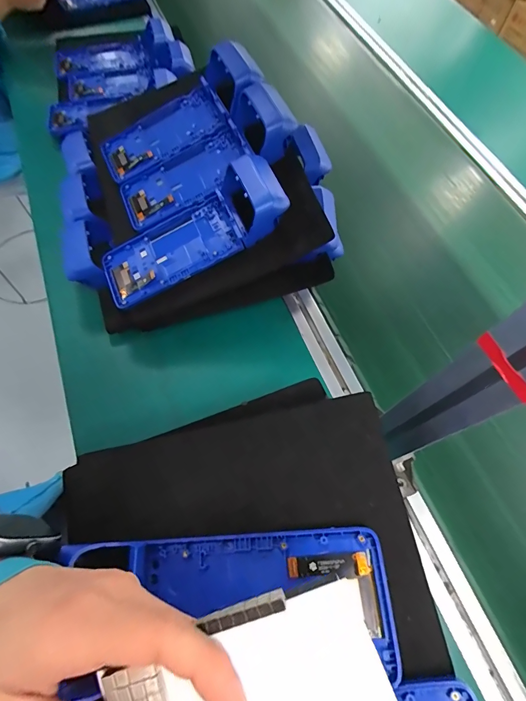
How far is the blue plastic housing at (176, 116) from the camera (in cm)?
47.4
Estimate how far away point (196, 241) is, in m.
0.394
